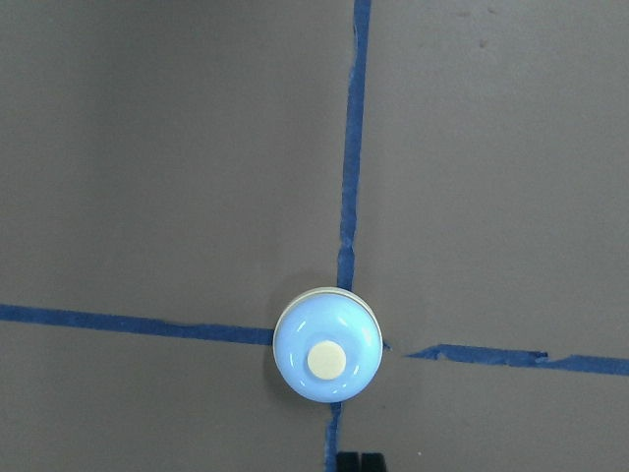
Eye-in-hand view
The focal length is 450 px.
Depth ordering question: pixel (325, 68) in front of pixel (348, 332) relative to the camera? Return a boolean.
false
